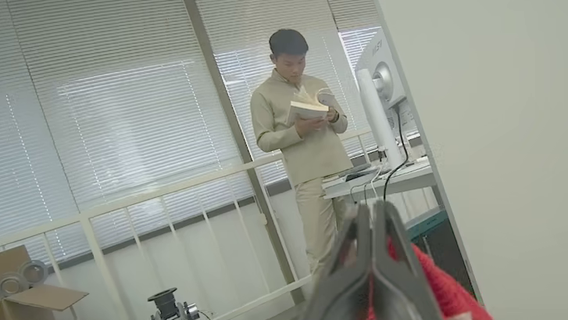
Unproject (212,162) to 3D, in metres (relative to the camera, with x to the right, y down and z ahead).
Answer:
(-0.452, 0.020, 2.695)

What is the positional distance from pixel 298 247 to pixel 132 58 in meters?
1.606

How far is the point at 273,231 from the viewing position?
104.01 inches

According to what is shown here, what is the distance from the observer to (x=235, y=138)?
2744 mm

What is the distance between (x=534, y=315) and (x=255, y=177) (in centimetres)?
209.7

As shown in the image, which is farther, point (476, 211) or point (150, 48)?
point (150, 48)

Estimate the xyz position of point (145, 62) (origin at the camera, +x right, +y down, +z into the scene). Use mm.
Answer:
(-857, -617, 2728)

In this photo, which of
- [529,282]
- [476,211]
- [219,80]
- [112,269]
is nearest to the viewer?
[529,282]

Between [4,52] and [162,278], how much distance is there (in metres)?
1.577

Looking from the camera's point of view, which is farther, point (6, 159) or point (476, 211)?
point (6, 159)

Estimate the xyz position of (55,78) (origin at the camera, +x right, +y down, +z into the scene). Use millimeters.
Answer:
(-1317, -472, 2607)

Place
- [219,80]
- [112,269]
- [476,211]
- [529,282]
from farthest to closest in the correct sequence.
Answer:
1. [219,80]
2. [112,269]
3. [476,211]
4. [529,282]

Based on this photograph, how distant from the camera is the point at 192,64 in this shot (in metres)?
2.785

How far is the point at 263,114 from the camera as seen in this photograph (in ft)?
7.060

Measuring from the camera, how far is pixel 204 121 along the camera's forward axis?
107.65 inches

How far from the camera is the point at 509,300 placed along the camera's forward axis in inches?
31.40

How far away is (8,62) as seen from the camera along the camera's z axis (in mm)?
2572

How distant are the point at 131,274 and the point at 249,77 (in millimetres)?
1448

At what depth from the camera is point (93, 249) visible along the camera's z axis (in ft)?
8.042

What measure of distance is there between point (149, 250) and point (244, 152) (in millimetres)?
831

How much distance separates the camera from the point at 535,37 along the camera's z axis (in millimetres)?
585

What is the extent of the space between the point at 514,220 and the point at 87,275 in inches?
93.79

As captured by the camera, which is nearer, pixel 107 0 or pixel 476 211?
pixel 476 211
